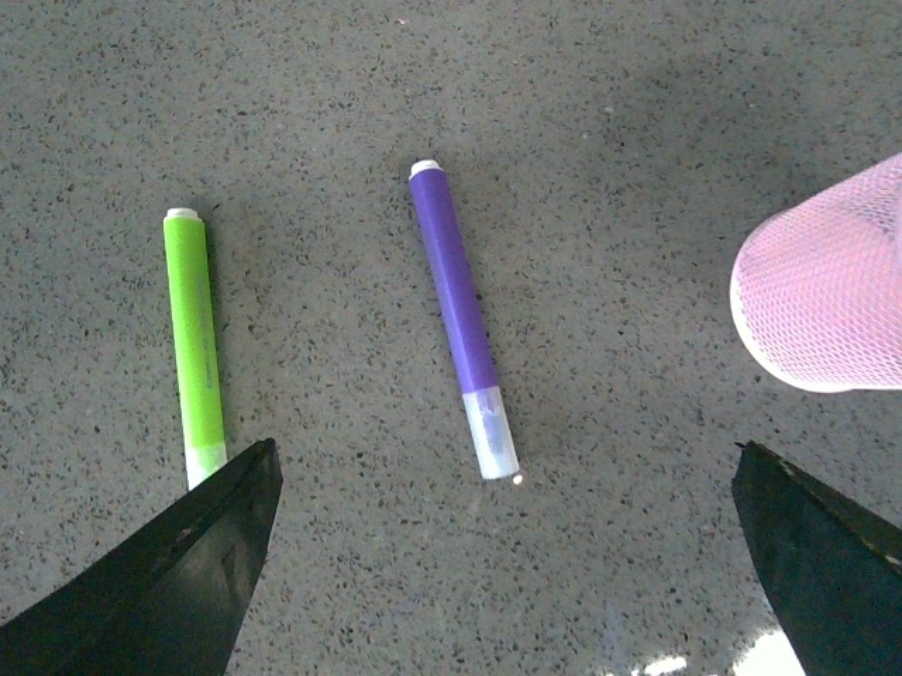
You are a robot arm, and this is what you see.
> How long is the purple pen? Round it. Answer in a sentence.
From one end to the other, the purple pen is roughly 13cm.
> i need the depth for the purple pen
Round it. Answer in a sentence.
The distance between the lens and the purple pen is 22cm.
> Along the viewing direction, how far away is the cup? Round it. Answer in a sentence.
In this image, the depth of the cup is roughly 18cm.
